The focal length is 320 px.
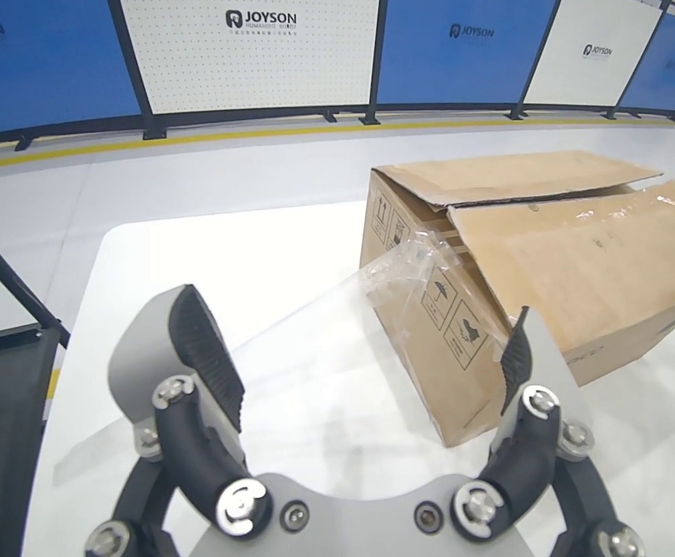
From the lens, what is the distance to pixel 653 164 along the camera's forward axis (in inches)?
90.80

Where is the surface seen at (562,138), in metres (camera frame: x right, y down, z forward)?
(1.823, -1.151, 2.460)

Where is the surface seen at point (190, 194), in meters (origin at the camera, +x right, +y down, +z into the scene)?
(-0.743, -0.425, 1.661)

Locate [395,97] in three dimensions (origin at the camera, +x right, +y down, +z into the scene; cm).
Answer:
(42.1, -133.1, 234.8)

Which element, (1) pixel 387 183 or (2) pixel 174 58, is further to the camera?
(2) pixel 174 58

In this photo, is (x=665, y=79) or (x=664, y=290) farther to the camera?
(x=665, y=79)

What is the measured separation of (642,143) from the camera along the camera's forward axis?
2.606 meters

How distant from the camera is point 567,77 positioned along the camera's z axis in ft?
8.318

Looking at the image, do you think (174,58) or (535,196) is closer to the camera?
(535,196)

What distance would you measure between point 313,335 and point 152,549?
0.311 m

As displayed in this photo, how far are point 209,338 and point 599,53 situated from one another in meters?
3.742

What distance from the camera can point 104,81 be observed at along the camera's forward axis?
183.1 cm

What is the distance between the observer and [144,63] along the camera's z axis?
183.0 centimetres

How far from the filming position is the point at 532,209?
25.3 cm

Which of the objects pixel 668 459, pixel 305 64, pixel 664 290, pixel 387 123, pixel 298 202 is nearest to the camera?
pixel 664 290

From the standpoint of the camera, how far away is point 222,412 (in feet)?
0.297

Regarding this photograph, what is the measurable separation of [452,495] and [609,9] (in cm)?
364.6

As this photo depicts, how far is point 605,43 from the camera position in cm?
236.1

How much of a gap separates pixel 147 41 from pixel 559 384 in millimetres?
2400

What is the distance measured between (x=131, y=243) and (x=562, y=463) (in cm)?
54.0

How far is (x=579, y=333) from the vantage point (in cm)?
18.6

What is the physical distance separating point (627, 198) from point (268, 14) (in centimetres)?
217.9

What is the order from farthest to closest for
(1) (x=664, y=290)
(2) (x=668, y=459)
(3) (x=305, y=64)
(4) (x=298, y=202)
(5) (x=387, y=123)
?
(5) (x=387, y=123) > (3) (x=305, y=64) > (4) (x=298, y=202) > (2) (x=668, y=459) > (1) (x=664, y=290)
